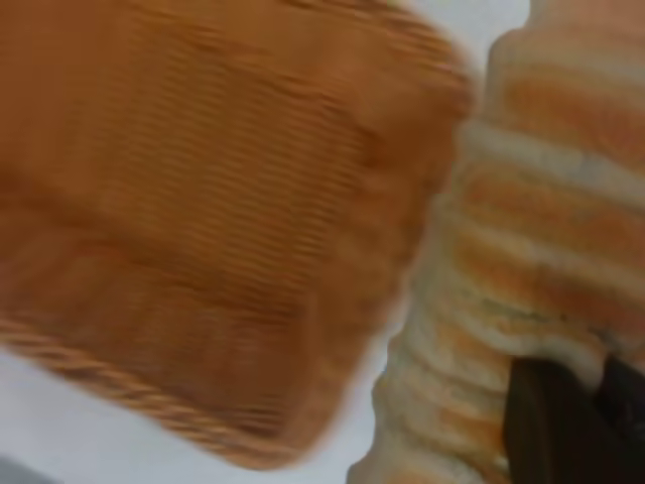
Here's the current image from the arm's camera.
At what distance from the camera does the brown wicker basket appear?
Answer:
approx. 33.2 cm
